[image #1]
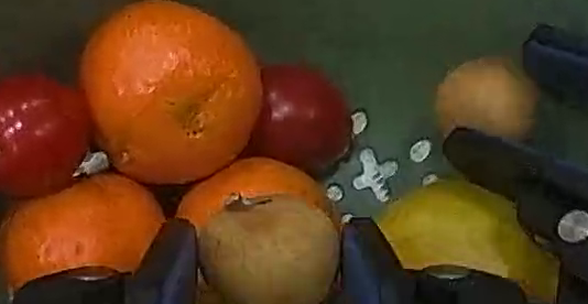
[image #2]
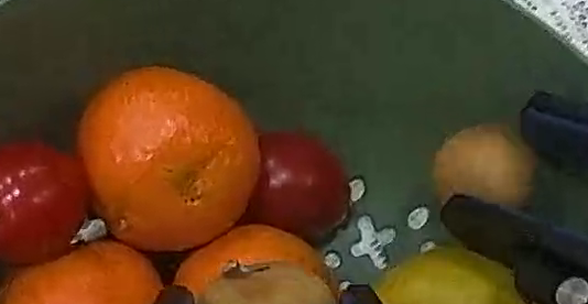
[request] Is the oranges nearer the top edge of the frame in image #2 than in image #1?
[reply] No
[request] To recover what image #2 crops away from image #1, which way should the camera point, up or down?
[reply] Down
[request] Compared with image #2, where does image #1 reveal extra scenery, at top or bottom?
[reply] Bottom
